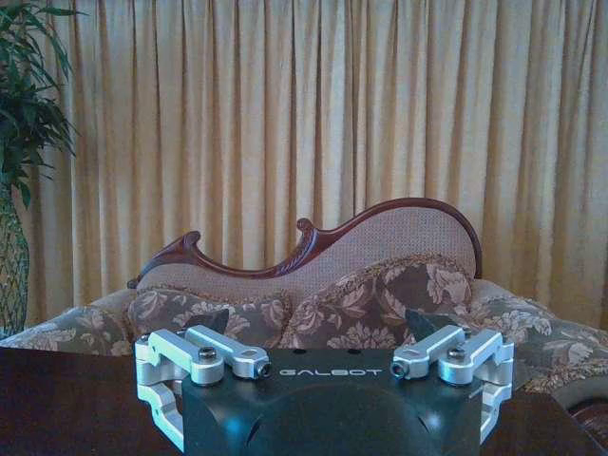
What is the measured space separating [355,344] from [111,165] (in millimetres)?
1983

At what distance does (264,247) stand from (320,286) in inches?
29.64

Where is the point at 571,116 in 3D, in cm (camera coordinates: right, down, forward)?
(155.0, -64.9, 210.1)

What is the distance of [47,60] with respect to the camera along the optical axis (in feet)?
7.568

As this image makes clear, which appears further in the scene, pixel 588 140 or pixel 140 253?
pixel 140 253

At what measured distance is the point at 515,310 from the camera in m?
1.235

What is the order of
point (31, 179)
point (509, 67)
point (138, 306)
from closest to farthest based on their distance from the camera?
point (138, 306), point (509, 67), point (31, 179)

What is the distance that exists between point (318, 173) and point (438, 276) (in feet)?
3.494

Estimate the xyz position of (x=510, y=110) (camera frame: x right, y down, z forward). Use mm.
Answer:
(1213, -688, 2122)

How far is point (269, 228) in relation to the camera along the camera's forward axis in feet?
7.750

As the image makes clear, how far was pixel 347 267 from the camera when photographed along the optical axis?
169.3 cm

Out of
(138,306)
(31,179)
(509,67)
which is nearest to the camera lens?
(138,306)

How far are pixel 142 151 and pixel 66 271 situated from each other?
1004mm

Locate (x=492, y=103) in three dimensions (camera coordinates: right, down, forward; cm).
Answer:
(111.3, -73.4, 213.0)

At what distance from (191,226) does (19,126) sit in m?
1.037

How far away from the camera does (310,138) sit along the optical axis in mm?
2230

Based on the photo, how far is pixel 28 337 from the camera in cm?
125.6

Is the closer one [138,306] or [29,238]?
[138,306]

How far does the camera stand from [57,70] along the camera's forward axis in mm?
2344

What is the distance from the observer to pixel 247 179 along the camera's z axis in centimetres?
233.2

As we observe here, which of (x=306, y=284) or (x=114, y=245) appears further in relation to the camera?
(x=114, y=245)

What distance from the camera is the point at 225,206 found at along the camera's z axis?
235.9cm

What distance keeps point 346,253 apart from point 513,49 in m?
1.558
